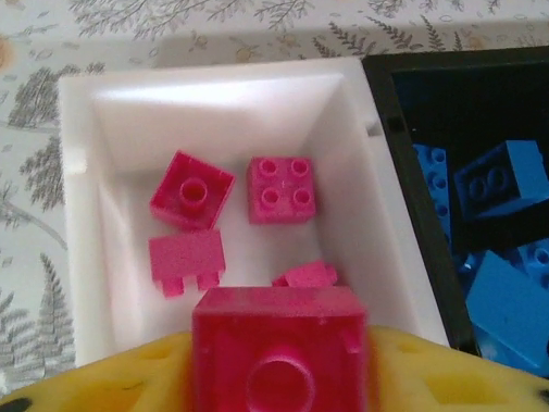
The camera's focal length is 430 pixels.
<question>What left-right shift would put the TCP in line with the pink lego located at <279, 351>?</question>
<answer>0.001 m left</answer>
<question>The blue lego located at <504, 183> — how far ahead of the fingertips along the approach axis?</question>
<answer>0.131 m</answer>
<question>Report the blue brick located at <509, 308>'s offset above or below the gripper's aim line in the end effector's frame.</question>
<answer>0.043 m down</answer>
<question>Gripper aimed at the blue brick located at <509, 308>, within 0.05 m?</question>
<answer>No</answer>
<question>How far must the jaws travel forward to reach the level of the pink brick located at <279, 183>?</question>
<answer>0.127 m</answer>
